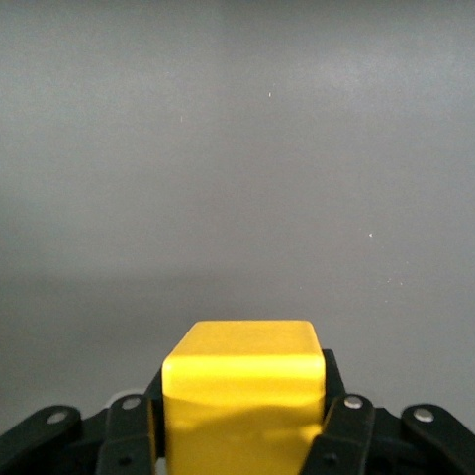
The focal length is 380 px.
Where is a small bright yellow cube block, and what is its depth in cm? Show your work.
Position in the image: (244, 381)
Endpoints: (163, 397), (324, 397)
Size in pixels = 324 − 163 = 161 px
True size ≈ 4.9 cm
Depth = focal length × true size ÷ size in pixels = 380 × 4.9 ÷ 161 = 11.6 cm
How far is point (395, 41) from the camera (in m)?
0.490
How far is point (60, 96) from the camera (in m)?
0.519
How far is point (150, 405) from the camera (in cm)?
11.9
